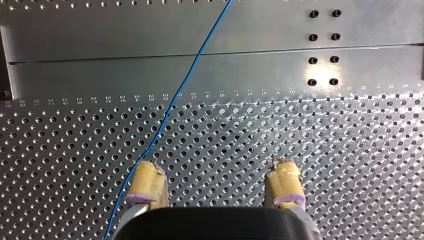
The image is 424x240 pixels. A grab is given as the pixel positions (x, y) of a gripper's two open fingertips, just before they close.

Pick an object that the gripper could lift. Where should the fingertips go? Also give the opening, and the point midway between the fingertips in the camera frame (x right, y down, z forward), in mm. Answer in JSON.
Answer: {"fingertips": [[113, 188], [130, 194]], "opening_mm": 27, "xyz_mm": [-135, 93, 448]}

